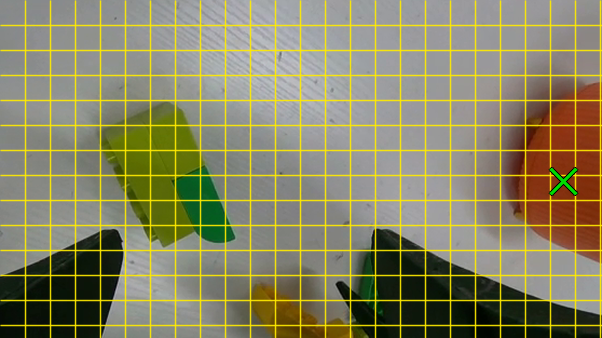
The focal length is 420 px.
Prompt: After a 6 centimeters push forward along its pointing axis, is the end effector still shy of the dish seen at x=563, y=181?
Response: Yes

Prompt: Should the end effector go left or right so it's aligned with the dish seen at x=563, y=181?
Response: Right

